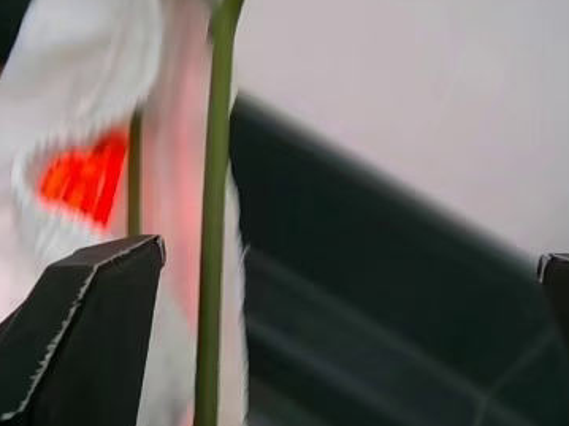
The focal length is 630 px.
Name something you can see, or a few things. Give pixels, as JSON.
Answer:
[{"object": "wire hanger", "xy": [216, 206]}]

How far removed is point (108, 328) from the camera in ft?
0.255

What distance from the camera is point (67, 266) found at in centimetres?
7.9

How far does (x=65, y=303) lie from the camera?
71 millimetres

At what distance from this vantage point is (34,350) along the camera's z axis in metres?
0.065

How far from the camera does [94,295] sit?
2.91 inches

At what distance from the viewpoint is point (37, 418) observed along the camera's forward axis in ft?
0.196
